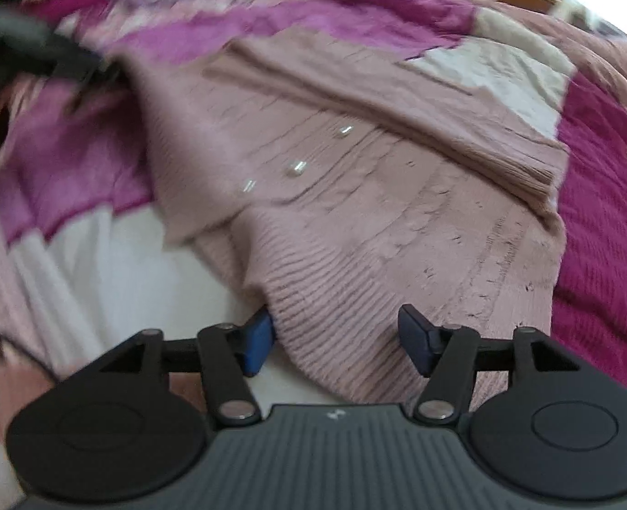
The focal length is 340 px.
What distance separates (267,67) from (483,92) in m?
0.315

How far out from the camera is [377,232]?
23.0cm

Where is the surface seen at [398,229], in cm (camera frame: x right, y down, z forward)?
(6.0, -1.8, 23.3)

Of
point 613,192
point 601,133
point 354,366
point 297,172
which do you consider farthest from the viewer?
point 601,133

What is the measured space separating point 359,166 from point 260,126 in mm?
100

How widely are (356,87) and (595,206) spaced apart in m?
0.321

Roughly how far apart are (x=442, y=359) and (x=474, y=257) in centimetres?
17.0

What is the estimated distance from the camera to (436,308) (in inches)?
7.40

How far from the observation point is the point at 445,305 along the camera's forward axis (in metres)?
0.191

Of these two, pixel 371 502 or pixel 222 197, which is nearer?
pixel 371 502

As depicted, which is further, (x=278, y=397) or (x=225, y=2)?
(x=225, y=2)

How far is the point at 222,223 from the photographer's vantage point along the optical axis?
206 mm

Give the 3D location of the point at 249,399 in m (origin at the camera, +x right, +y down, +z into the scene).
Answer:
(-0.013, 0.029, 0.063)

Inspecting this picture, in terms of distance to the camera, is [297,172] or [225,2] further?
[225,2]

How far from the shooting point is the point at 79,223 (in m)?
0.184

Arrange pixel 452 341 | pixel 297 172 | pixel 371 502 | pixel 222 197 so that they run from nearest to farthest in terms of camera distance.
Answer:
1. pixel 371 502
2. pixel 452 341
3. pixel 222 197
4. pixel 297 172

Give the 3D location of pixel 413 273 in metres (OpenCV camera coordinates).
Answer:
(0.062, 0.012, 0.206)

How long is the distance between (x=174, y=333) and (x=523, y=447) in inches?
6.55

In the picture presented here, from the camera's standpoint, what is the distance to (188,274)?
194 millimetres

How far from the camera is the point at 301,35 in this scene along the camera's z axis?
0.451 m

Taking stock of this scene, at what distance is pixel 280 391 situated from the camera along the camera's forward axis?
14.2cm

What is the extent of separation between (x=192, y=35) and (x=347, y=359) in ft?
1.843

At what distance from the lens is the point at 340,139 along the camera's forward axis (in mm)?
291
